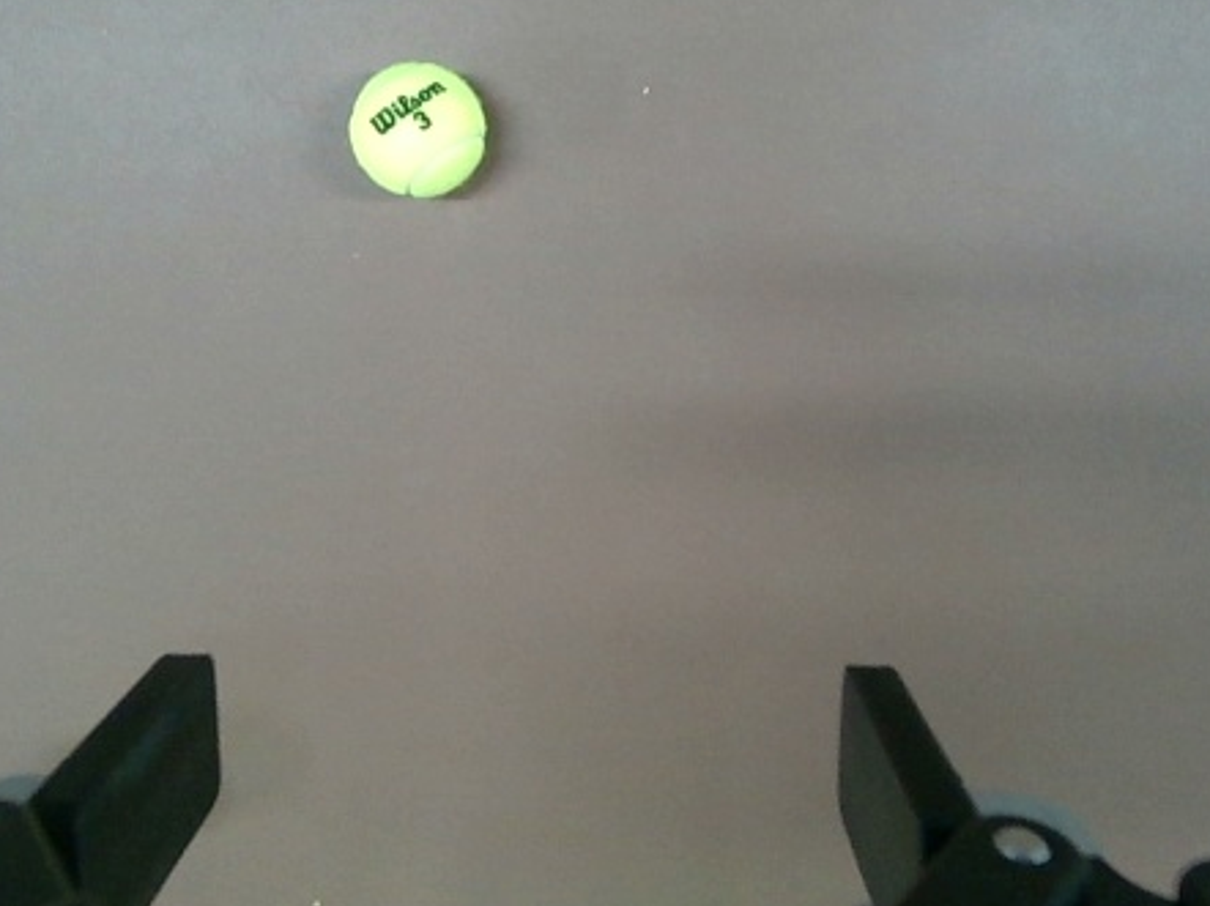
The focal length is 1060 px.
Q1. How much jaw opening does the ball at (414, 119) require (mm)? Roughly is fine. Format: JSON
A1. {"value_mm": 67}

